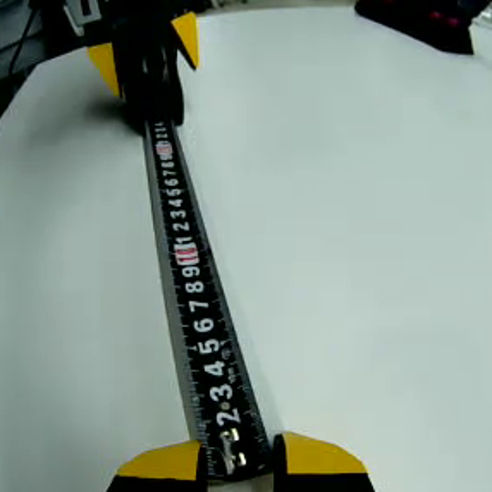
The breadth of the tape measure at [215, 387] is about 1 inch.
